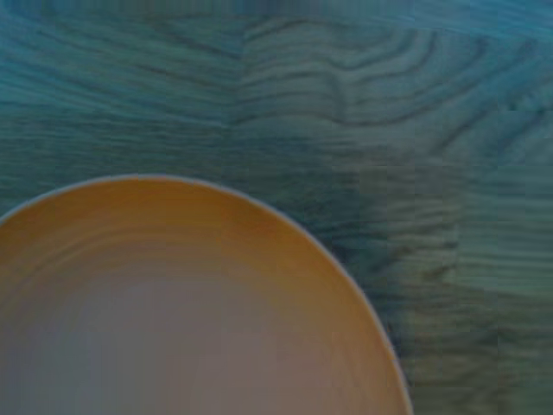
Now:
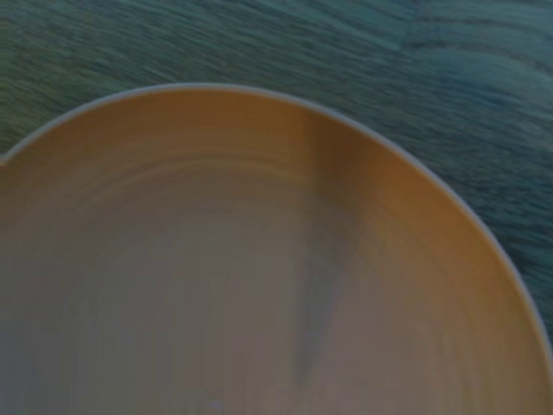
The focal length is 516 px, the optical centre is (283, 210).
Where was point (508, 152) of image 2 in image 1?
[318, 177]
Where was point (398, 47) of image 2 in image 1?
[226, 125]
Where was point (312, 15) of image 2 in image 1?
[159, 116]
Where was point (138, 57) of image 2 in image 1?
[30, 175]
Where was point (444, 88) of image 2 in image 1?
[265, 145]
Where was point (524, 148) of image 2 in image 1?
[327, 172]
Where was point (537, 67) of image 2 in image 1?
[320, 118]
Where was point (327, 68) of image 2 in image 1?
[180, 150]
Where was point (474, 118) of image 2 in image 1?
[290, 160]
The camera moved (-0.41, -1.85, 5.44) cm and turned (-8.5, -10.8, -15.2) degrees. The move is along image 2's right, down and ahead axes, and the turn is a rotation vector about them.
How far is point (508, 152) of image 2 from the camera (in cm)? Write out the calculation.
Same point in image 1: (318, 177)
Lens distortion: small
Without the rotation = (318, 177) rotated by (8.5, 10.8, 15.2) degrees = (437, 121)
Disparity in x = 437 - 508 = -71 px
Pixels from centre = 437 - 283 = 154 px
Depth = (focal length · move right - pixels from centre · move ahead) / disparity = (516 · (-0.41) - 154 · 5.44) / (-71) = (-211.56 - 837.76) / (-71) = -1049.32 / (-71) = 14.8 cm
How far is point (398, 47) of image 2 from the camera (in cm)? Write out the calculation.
Same point in image 1: (226, 125)
Lens distortion: small
Without the rotation = (226, 125) rotated by (8.5, 10.8, 15.2) degrees = (358, 45)
Disparity in x = 358 - 398 = -40 px
Pixels from centre = 358 - 283 = 75 px
Depth = (focal length · move right - pixels from centre · move ahead) / disparity = (516 · (-0.41) - 75 · 5.44) / (-40) = (-211.56 - 408) / (-40) = -619.56 / (-40) = 15.5 cm
